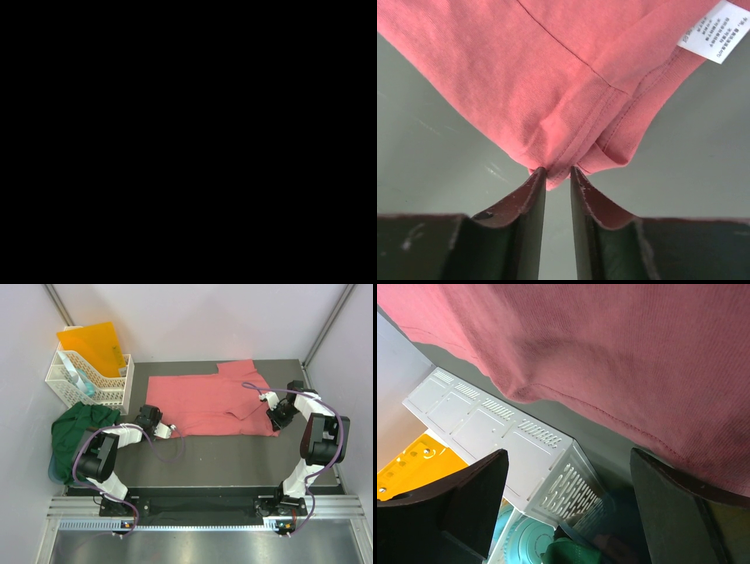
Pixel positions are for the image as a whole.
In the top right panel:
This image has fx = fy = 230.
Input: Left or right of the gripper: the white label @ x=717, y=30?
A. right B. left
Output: A
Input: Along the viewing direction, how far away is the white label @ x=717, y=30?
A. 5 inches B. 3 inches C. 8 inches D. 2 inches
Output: A
